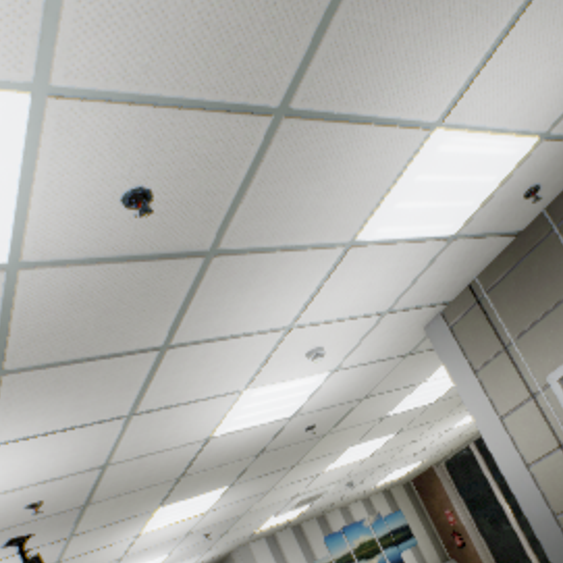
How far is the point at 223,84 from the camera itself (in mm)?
2969

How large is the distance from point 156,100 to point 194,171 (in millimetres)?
451

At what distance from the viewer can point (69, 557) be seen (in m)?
8.17

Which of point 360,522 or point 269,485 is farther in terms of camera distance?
point 360,522

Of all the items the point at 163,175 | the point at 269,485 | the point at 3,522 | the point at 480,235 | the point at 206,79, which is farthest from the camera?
the point at 269,485

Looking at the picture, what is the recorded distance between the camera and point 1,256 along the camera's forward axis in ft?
10.8

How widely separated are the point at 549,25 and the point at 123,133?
212cm

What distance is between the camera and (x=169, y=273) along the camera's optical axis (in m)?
3.93

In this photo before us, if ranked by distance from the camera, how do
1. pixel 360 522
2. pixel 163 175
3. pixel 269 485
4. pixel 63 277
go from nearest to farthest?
pixel 163 175, pixel 63 277, pixel 269 485, pixel 360 522

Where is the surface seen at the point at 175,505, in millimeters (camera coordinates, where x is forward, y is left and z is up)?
(8202, 1304, -2815)

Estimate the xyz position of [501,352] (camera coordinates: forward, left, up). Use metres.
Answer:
(5.66, -1.95, -0.62)

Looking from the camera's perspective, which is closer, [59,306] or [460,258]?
[59,306]

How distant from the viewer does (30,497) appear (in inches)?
233

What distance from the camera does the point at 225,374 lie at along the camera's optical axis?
5426mm

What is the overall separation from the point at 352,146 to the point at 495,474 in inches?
475

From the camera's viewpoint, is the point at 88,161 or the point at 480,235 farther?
the point at 480,235

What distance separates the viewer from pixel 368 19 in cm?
298

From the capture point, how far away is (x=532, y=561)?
42.4 ft

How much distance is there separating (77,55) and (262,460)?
246 inches

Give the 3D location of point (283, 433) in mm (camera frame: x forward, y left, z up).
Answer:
(7495, -35, -1749)

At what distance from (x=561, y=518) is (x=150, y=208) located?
4.24 meters

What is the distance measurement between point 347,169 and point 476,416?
3.16m

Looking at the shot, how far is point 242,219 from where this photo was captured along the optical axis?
12.4 feet
